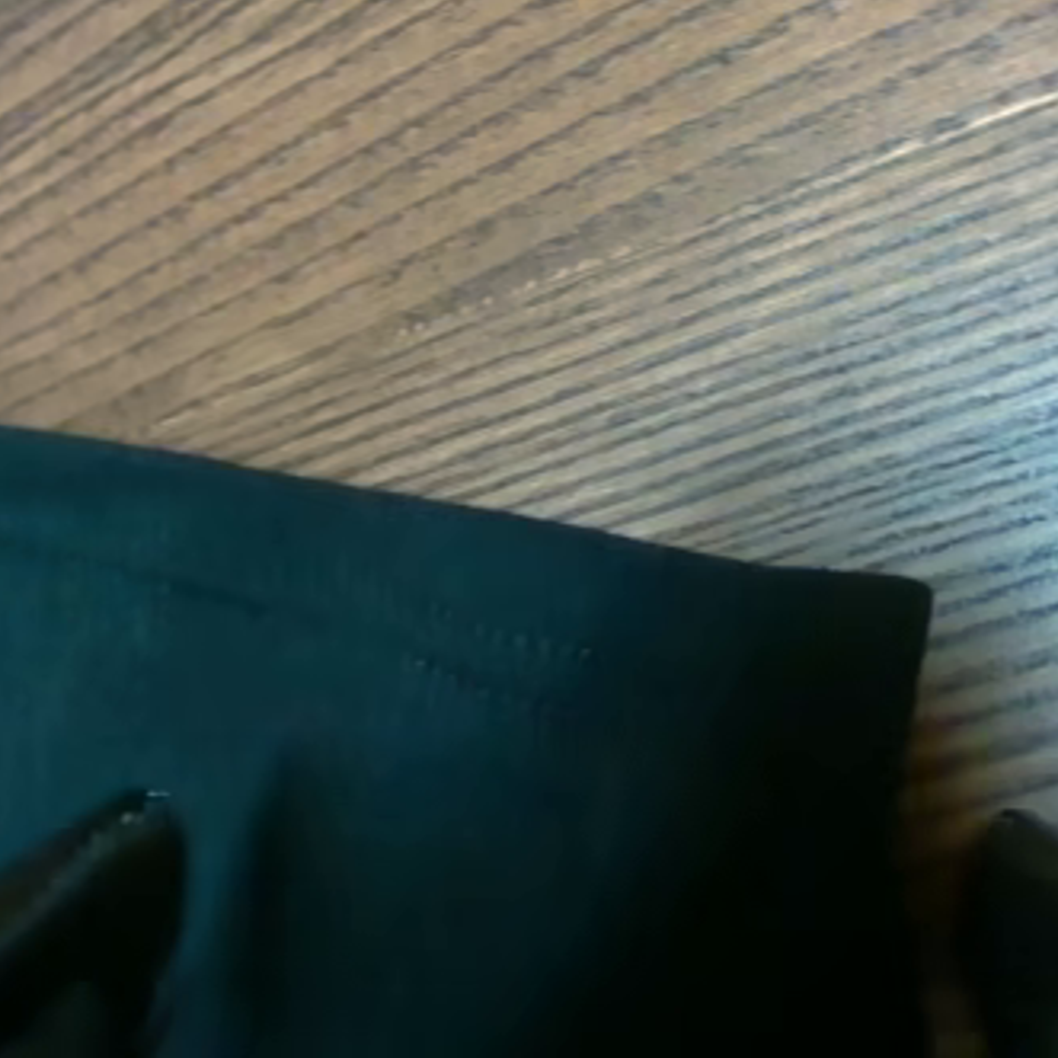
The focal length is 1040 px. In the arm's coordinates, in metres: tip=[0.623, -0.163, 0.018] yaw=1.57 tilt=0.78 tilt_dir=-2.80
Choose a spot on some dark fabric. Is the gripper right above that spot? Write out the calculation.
Dark fabric: at (519, 736)
Spot straight below the gripper: (612, 844)
Offset right in the image ~ -0.011 m
Offset up in the image ~ 0.011 m
Image right, in the arm's axes = (cos(yaw), sin(yaw)) = (cos(1.57), sin(1.57)) = (0.001, 1.000)
Image up, in the arm's axes = (-sin(yaw), cos(yaw)) = (-1.000, 0.001)
Move = offset right * image right + offset up * image up = -0.011 * (0.001, 1.000) + 0.011 * (-1.000, 0.001) = (-0.011, -0.011) m
New position = tip + move = (0.623, -0.163) + (-0.011, -0.011) = (0.612, -0.174) m
Length of the move = sqrt((-0.011)**2 + (-0.011)**2) = 0.016 m
Lined up (within 0.02 m)? 0.016 < 0.02, so yes
